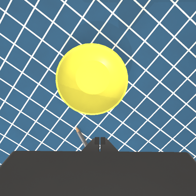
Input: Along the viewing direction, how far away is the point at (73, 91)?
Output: The camera is 291 millimeters from the point at (73, 91).
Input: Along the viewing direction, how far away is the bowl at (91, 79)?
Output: The camera is 293 millimeters from the bowl at (91, 79).
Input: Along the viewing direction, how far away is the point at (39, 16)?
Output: The camera is 265 millimeters from the point at (39, 16).
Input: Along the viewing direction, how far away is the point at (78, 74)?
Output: The camera is 290 millimeters from the point at (78, 74).
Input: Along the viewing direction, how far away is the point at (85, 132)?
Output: The camera is 332 millimeters from the point at (85, 132).
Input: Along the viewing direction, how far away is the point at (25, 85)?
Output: The camera is 302 millimeters from the point at (25, 85).
